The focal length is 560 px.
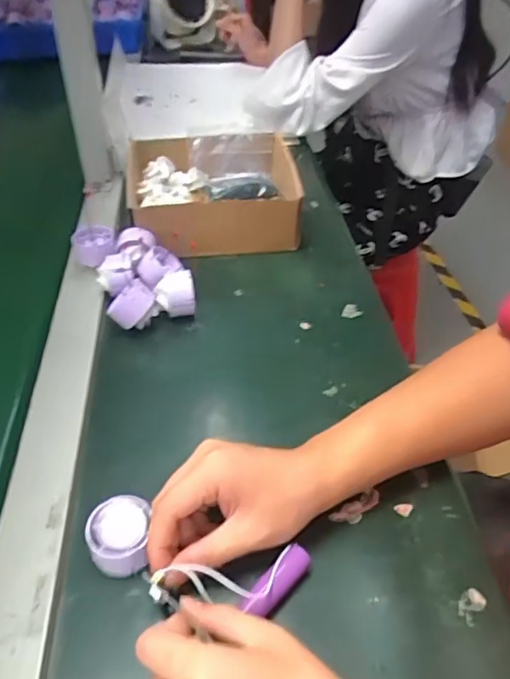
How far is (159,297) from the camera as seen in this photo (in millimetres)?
576

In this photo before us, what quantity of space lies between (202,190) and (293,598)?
1.835 feet

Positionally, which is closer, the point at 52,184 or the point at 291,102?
the point at 291,102

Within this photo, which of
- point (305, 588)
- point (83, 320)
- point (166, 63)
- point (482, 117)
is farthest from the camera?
point (166, 63)

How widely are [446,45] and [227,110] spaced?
1.232ft

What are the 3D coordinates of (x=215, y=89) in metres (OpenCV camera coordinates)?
(-0.076, -0.466, 1.055)

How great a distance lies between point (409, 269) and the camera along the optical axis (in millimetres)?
1212

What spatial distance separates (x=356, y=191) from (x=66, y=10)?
0.649 metres

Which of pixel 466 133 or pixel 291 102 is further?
pixel 466 133

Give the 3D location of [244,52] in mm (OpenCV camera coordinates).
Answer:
(-24, -611, 1213)

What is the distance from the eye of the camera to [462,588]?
379mm

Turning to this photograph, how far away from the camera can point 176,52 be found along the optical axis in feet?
4.154

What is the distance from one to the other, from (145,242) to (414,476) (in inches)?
14.80

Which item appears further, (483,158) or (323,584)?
(483,158)

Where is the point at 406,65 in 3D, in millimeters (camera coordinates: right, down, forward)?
(236, -431, 914)

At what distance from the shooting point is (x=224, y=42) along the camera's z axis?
1192 mm

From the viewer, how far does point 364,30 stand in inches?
33.10

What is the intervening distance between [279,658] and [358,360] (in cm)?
30.6

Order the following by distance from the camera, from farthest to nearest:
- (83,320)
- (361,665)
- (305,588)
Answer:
(83,320) → (305,588) → (361,665)

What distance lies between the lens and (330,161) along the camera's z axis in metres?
1.141

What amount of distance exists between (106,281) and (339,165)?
2.253ft

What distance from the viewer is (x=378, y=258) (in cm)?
117.5

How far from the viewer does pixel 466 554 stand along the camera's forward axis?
398 millimetres
